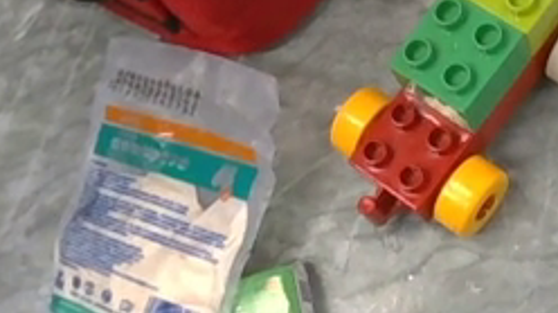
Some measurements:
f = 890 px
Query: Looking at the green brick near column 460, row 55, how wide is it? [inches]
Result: 1.4
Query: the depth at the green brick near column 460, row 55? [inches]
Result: 11.0
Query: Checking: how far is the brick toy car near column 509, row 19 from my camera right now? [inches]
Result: 10.9
